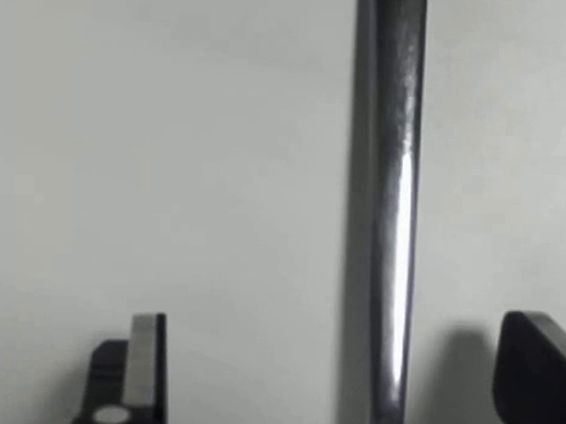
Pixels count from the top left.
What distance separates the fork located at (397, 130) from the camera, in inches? 7.1
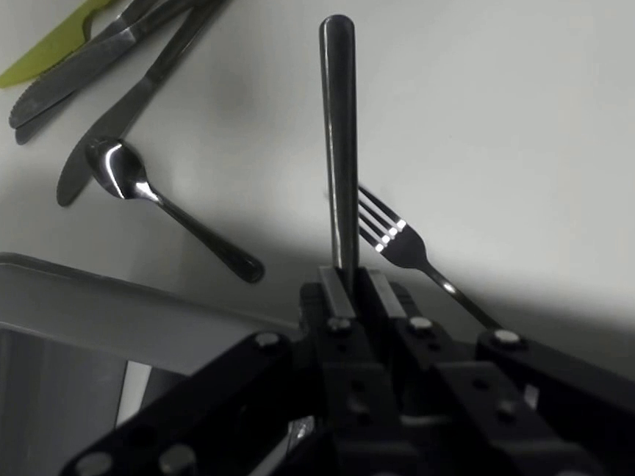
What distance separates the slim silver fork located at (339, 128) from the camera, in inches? 6.9
